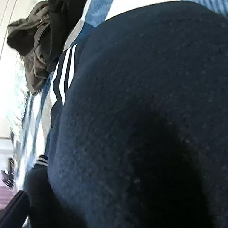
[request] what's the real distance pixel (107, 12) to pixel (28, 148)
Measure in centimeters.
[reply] 98.9 cm
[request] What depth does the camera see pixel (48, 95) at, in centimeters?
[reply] 69.1 cm
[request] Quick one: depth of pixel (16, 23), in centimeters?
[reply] 62.5 cm
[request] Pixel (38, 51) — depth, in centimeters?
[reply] 59.0 cm
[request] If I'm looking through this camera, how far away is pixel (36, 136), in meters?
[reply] 0.797 m
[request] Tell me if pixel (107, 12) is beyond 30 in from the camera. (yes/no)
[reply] No
